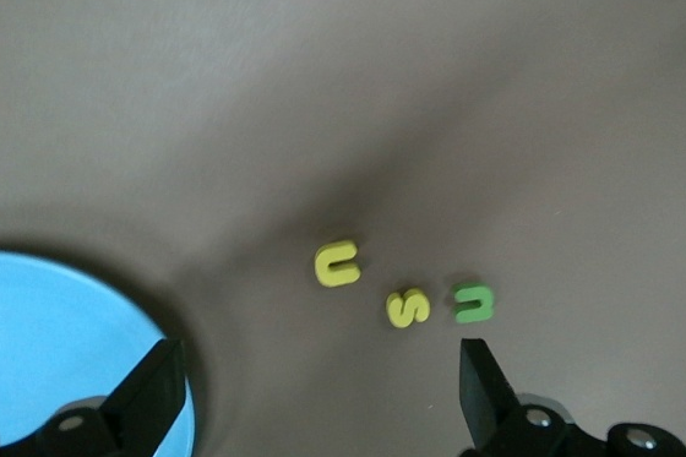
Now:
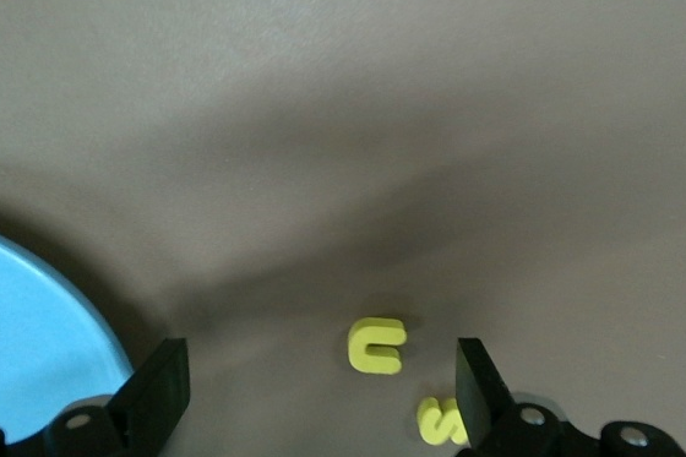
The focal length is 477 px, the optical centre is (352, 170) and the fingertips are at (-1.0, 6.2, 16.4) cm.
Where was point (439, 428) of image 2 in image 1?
[403, 313]
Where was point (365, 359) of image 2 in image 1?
[330, 275]
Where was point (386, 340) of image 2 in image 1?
[342, 257]
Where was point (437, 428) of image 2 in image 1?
[402, 313]
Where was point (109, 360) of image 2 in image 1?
[145, 333]
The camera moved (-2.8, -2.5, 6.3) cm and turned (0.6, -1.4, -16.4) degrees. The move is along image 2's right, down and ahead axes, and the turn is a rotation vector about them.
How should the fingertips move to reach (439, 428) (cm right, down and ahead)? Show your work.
In image 1: (403, 313)
Lens distortion: small
Corrected for the turn = (403, 313) rotated by (-0.6, 1.4, 16.4) degrees = (371, 329)
Parallax in y = 329 - 428 = -99 px
Pixels from centre = 329 - 170 = 159 px
Depth = (focal length * move down - pixels from centre * move ahead) / parallax = (477 * (-2.5) - 159 * 6.3) / (-99) = (-1192.5 - 1001.7) / (-99) = -2194.2 / (-99) = 22.2 cm
Right of the camera ~ 4.0 cm
Down from the camera ~ 12.2 cm
Offset = (right, down, depth) - fingertips = (4.0, 12.2, 22.2) - (-1.0, 6.2, 16.4) = (5.0, 6.0, 5.8) cm
Between the fingers? no
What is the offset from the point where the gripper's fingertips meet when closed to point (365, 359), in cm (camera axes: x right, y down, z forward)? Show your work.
In image 1: (330, 275)
Lens distortion: small
Corrected for the turn = (330, 275) rotated by (-0.6, 1.4, 16.4) degrees = (312, 271)
Parallax in y = 271 - 359 = -88 px
Pixels from centre = 271 - 170 = 101 px
Depth = (focal length * move down - pixels from centre * move ahead) / parallax = (477 * (-2.5) - 101 * 6.3) / (-88) = (-1192.5 - 636.3) / (-88) = -1828.8 / (-88) = 20.8 cm
Right of the camera = (x - centre x) * depth / focal length = (365 - 352) * 20.8 / 477 = 0.6 cm
Down from the camera = (y - centre y) * depth / focal length = (359 - 170) * 20.8 / 477 = 8.2 cm
Offset = (right, down, depth) - fingertips = (0.6, 8.2, 20.8) - (-1.0, 6.2, 16.4) = (1.6, 2.0, 4.4) cm
Between the fingers? no
